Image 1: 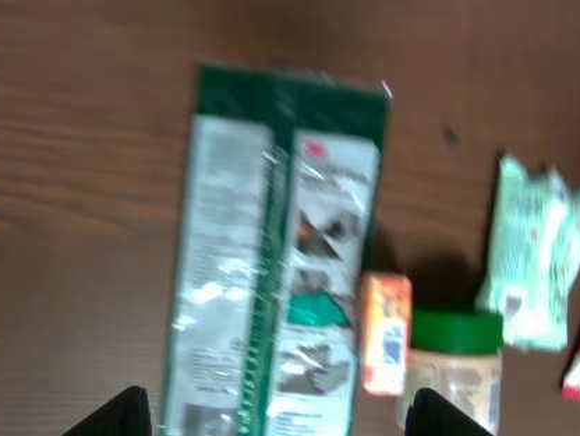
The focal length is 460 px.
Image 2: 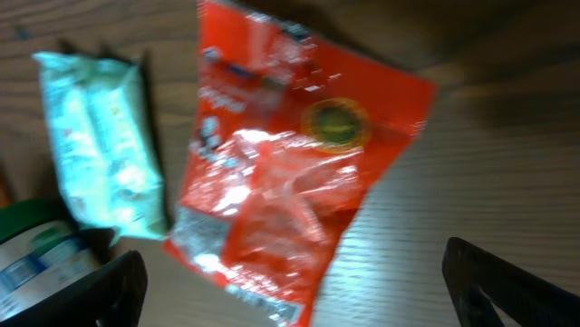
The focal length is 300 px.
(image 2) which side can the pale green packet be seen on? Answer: left
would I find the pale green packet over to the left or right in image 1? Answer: right
